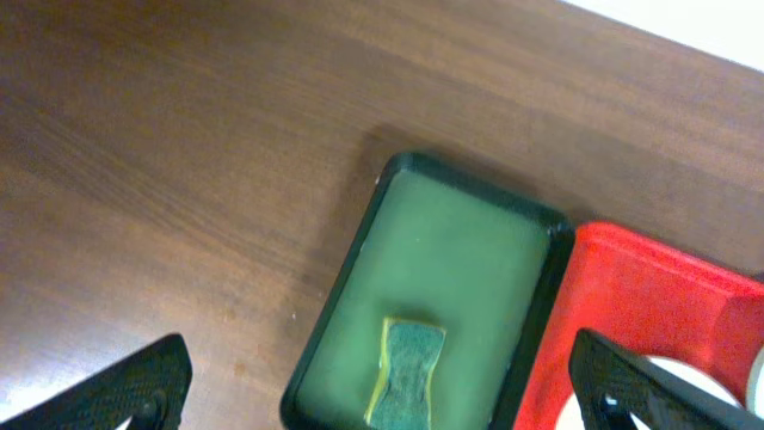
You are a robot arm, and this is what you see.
Question: How much more forward travel do the fingers need to be level with the sponge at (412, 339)? Answer in inches.
Answer: I'd say 7.4 in.

Question: Along the direction of approach, how far does the red tray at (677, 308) lie ahead of the tips? Answer in inches.
Answer: Around 9.2 in forward.

Question: How far is the red tray displaced sideways from the gripper fingers? Answer in inches.
Answer: Best guess: 11.6 in right.

